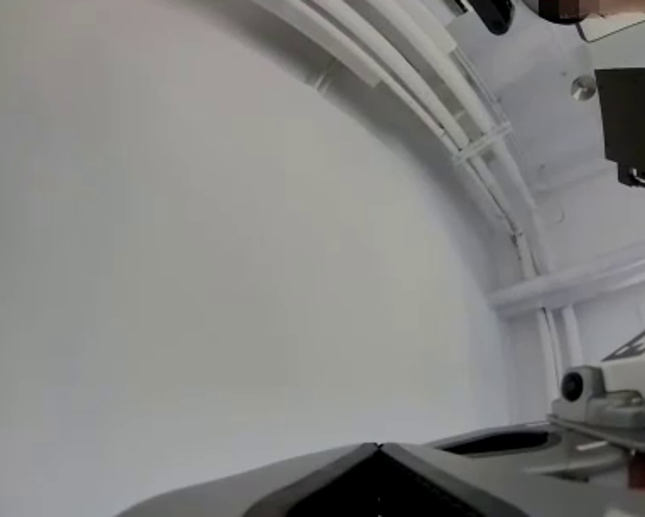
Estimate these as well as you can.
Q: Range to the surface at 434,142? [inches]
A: The surface at 434,142 sits about 86.8 in away.
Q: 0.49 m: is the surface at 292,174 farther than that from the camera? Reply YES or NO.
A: YES.
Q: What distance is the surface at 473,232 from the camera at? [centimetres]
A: The surface at 473,232 sits about 198.0 cm away.
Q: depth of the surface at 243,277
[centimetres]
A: Roughly 72.6 cm.
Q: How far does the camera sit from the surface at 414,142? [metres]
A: The depth is 1.896 m.
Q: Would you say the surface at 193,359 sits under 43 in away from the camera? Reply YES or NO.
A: YES.
